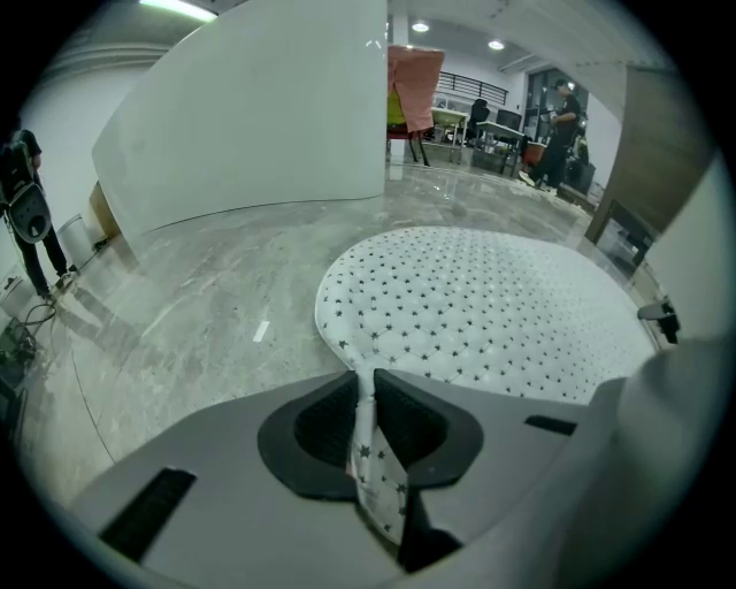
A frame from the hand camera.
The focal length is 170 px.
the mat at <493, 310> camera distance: 14.6 centimeters.
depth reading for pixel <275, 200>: 39.5 centimeters.
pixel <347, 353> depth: 12.5 centimeters.
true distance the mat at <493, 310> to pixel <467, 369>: 6.8 centimeters.
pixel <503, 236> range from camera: 26.7 centimeters.
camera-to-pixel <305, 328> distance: 13.9 centimeters.
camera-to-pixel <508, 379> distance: 9.8 centimeters.
